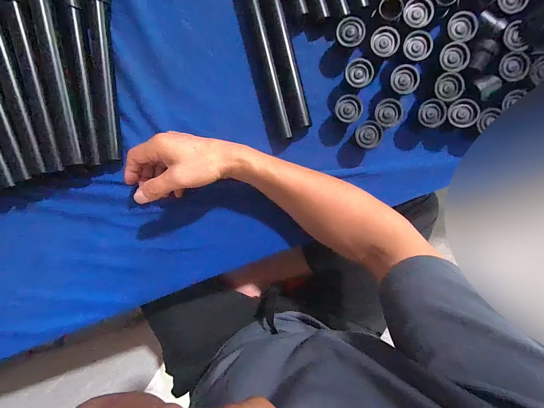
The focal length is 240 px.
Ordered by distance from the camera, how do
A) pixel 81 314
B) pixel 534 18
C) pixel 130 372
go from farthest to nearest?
pixel 130 372
pixel 81 314
pixel 534 18

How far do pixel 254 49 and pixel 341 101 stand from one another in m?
0.142

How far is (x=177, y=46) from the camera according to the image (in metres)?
0.344

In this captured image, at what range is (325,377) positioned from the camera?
235 mm

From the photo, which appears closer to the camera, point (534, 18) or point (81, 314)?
point (534, 18)

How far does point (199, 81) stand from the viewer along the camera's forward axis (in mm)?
352

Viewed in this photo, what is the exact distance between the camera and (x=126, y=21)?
0.335m

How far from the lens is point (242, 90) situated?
349 mm

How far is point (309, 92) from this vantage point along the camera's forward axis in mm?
347

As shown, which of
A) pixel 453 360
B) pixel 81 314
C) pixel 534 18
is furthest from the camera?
pixel 81 314

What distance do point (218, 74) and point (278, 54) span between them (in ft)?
0.302

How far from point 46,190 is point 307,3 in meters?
0.451

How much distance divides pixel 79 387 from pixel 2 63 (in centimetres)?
87.5

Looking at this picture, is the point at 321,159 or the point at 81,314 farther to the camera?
the point at 81,314

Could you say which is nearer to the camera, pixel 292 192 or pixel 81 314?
pixel 292 192

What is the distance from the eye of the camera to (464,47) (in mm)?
294

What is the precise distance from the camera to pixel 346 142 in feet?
1.136

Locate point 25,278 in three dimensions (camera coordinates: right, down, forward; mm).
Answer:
(-405, 123, 394)

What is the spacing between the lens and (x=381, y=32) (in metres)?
0.301

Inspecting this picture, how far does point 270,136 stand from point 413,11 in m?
0.231

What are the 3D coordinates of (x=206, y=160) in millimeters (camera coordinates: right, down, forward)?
(-77, -51, 280)

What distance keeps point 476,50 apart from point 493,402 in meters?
0.360

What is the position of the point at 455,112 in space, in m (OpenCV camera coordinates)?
(0.233, -0.116, 0.303)
